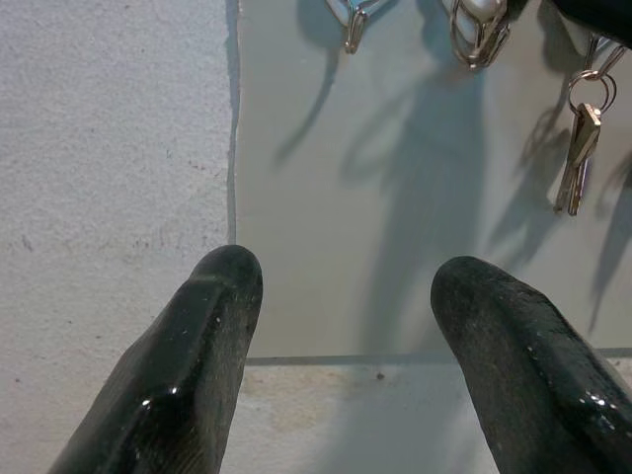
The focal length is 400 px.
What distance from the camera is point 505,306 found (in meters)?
0.074

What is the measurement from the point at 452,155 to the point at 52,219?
7.44 inches

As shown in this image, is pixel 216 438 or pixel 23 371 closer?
pixel 216 438

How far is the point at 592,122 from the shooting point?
183mm

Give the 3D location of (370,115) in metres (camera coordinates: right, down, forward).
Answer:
(0.024, -0.055, 0.183)

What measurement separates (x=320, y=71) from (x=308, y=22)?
0.065 ft

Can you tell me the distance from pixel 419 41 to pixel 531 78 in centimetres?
5.7

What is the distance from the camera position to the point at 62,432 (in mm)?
225

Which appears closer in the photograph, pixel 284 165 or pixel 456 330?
pixel 456 330

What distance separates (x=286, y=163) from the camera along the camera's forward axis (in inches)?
7.34

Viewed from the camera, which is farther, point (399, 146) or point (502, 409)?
point (399, 146)

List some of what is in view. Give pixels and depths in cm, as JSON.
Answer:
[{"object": "silver key", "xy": [576, 159], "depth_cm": 19.5}]

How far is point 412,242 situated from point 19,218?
0.186 metres

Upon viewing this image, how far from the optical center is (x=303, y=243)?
0.201 meters

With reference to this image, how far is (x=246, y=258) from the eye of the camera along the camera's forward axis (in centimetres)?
9.3

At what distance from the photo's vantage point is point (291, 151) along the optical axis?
18.5cm

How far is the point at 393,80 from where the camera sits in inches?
7.02

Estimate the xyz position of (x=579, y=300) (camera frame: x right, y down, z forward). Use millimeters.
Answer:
(150, 37, 230)
